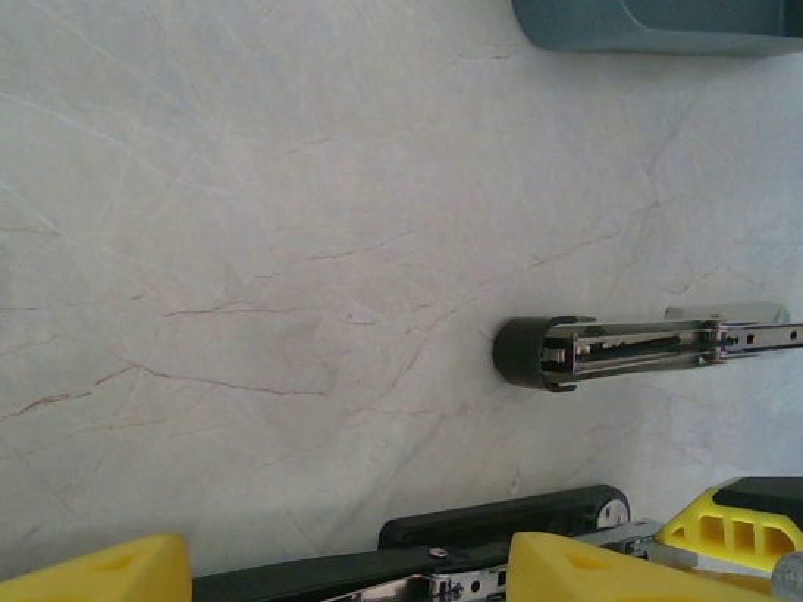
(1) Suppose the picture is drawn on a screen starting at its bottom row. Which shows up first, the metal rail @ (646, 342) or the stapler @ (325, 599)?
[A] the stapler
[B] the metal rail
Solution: [A]
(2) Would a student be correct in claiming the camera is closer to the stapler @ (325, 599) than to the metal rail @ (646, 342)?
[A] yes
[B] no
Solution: [A]
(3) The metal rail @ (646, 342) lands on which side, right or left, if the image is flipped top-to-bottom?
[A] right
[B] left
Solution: [A]
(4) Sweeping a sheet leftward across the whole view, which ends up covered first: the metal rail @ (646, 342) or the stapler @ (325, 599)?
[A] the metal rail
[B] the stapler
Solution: [A]
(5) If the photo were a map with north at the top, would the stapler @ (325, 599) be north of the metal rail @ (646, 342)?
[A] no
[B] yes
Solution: [A]
